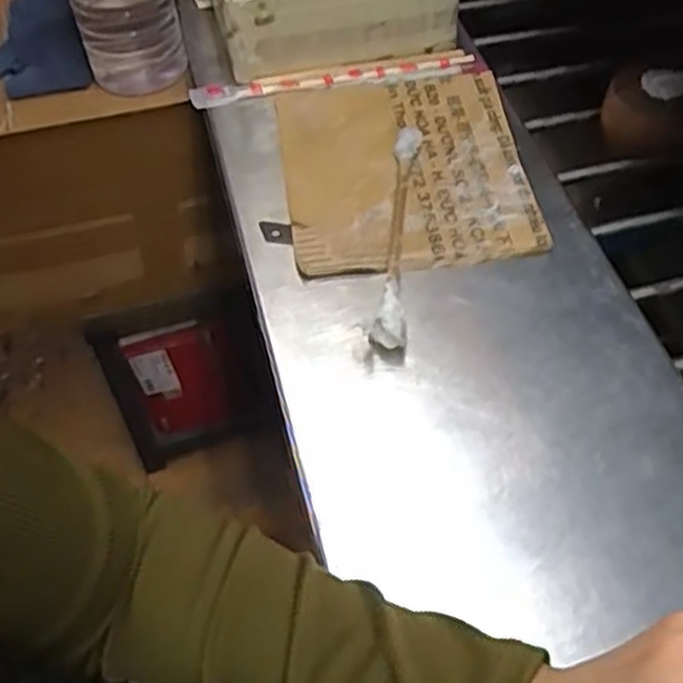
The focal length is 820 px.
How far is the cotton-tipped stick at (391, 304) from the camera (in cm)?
55.3
